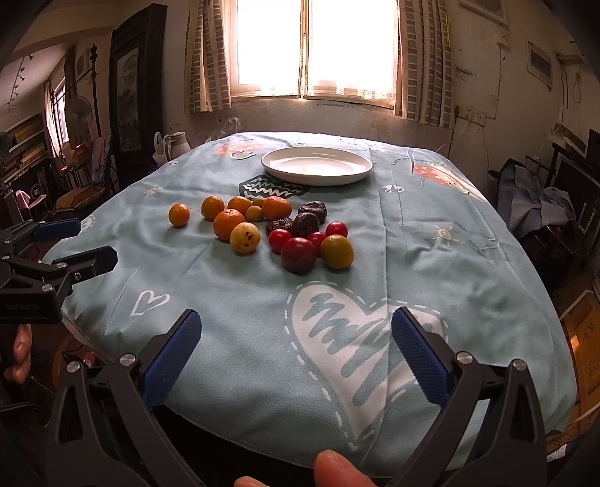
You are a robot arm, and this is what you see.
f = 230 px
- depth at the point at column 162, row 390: 6.3 cm.
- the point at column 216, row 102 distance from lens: 118.3 cm.
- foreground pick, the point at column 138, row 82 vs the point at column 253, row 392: The point at column 253, row 392.
